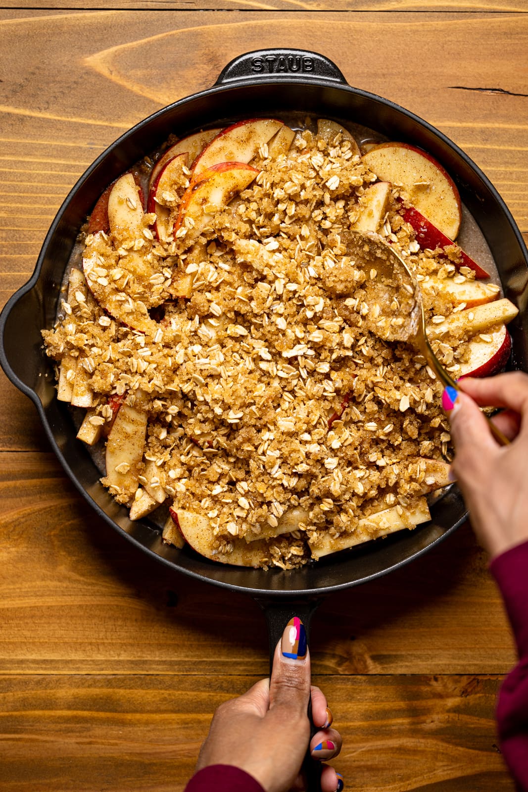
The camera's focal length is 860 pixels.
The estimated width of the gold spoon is 3.9 centimetres.
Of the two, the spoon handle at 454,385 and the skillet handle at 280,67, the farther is the skillet handle.
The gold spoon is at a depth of 51.5 centimetres.
